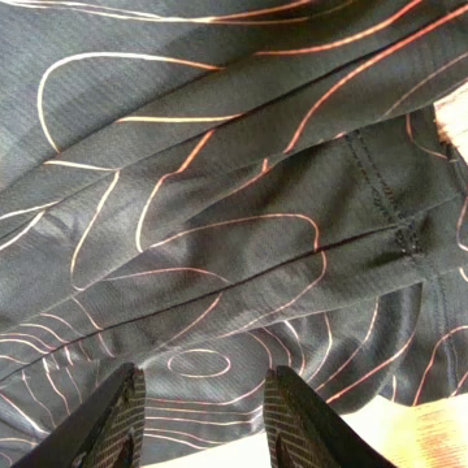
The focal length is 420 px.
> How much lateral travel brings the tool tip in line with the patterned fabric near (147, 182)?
Left 1.8 centimetres.
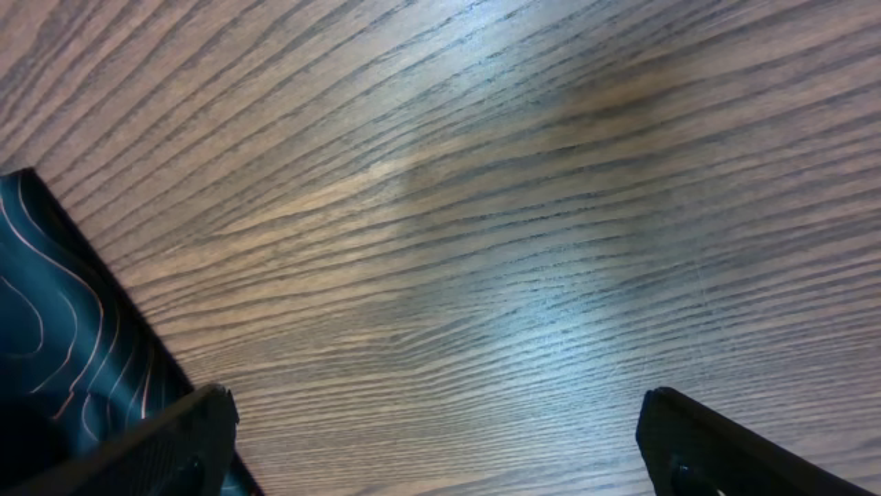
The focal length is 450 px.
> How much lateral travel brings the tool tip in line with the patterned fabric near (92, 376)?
Left 18.8 centimetres.
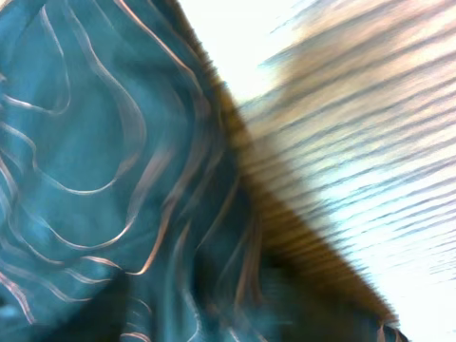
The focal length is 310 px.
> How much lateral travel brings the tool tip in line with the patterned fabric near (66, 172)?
Left 6.3 centimetres.
